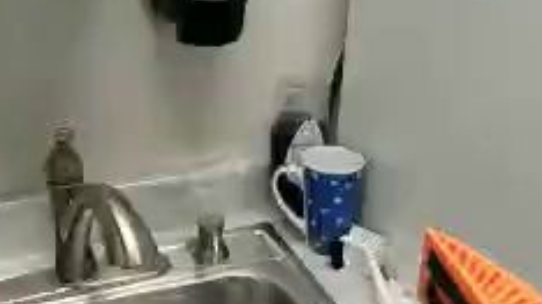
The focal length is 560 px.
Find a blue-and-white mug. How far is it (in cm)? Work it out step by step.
Position in the image: (327, 172)
Endpoints: (298, 157), (354, 222)
Size in the image = sqrt((354 - 298)**2 + (222 - 157)**2) = 86 px
Physical size ~ 12.1 cm
Distance = focal length * physical size / size in the image = 560 * 12.1 / 86 = 78.8 cm
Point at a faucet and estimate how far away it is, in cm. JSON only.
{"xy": [133, 249], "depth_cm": 52.8}
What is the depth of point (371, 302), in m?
0.716
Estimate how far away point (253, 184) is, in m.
0.890
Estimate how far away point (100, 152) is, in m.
0.823
